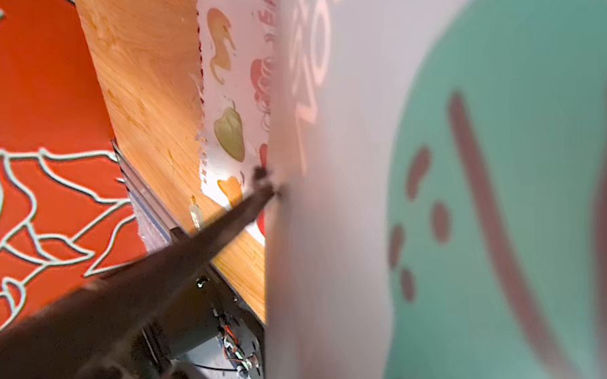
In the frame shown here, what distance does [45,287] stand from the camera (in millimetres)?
736

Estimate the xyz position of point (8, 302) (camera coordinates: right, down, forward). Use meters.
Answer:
(-0.397, 0.153, 0.716)

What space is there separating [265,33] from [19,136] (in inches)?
20.77

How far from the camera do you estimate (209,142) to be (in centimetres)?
32.0

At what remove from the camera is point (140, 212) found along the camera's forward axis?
2.289ft

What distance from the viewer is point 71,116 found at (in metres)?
0.666

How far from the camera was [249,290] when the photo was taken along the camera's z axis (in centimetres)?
40.5

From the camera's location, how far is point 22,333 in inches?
4.55

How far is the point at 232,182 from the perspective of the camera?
316 mm

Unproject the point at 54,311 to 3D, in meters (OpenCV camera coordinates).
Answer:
(-0.058, 0.028, 0.122)

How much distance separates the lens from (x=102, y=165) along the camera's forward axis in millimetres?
709

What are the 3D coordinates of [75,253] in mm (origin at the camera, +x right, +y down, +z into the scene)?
(-319, 92, 737)

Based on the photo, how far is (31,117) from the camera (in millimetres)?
645
